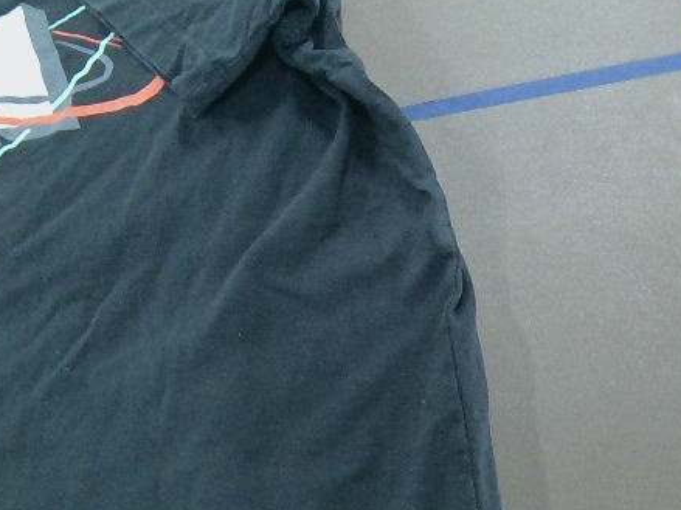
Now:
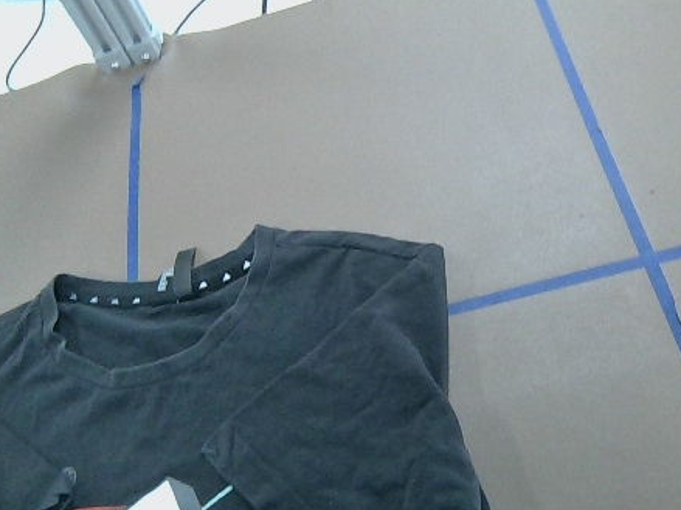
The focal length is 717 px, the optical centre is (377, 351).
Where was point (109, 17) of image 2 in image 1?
out of view
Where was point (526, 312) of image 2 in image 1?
[514, 122]
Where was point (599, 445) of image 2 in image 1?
[593, 322]
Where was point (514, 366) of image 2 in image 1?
[483, 199]
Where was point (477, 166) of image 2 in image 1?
out of view
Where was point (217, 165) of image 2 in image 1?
out of view
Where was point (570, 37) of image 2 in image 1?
out of view
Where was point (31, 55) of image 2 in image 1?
out of view
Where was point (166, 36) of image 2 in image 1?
out of view
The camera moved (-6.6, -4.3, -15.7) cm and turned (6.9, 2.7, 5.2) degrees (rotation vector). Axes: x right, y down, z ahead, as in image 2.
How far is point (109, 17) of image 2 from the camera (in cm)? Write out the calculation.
Same point in image 1: out of view, so can't triangulate
Depth ≈ 68.6 cm
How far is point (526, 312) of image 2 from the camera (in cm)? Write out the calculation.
Same point in image 1: (514, 122)
Lens distortion: small
With the camera's turn undone = (514, 122) rotated by (-6.9, -2.7, -5.2) degrees = (459, 206)
Disparity in y = 206 - 312 = -106 px
Pixels from centre = 206 - 351 = -145 px
Depth = (focal length × move down - pixels from centre × move ahead) / disparity = (717 × (-4.3) - (-145) × (-15.7)) / (-106) = (-3083.1 - 2276.5) / (-106) = -5359.6 / (-106) = 50.6 cm
